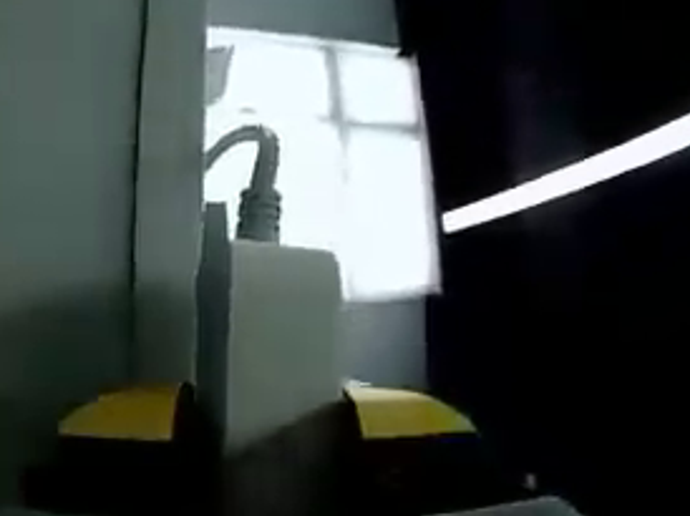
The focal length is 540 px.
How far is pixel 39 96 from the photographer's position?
0.150m

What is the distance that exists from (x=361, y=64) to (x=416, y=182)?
0.885 m

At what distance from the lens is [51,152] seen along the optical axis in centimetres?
15.1

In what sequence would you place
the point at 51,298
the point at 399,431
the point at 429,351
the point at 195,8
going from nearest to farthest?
the point at 399,431, the point at 51,298, the point at 195,8, the point at 429,351

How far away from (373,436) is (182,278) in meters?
0.092

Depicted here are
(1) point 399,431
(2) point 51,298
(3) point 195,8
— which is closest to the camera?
(1) point 399,431

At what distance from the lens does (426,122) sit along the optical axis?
353.1 centimetres

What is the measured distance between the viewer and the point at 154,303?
6.23 inches

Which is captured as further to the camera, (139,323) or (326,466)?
(139,323)

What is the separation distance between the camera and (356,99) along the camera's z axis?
133.12 inches

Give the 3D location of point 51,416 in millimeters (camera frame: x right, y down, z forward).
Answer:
(-88, 55, 143)

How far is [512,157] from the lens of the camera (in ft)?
9.427

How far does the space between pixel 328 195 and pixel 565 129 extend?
1468mm

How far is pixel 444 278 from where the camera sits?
11.626 feet

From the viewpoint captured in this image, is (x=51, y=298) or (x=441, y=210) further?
(x=441, y=210)

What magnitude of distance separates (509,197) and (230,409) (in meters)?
2.673

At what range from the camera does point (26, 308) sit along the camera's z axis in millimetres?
143

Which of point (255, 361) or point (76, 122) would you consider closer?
point (255, 361)

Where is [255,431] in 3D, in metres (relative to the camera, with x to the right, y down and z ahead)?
(-0.016, 0.034, 0.097)

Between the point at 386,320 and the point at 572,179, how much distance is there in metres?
1.535

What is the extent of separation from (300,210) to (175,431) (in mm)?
3099

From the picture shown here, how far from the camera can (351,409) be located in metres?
0.108

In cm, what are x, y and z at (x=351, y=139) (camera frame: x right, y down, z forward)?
(4.6, -75.2, 333.8)
